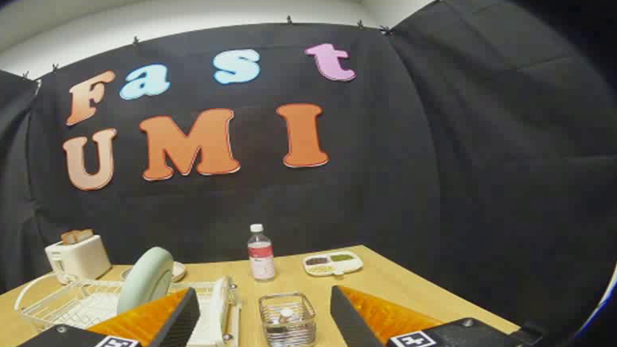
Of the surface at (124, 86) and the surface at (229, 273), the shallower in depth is the surface at (229, 273).
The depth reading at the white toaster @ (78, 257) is 469 mm.
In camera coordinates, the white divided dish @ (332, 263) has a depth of 687 mm.
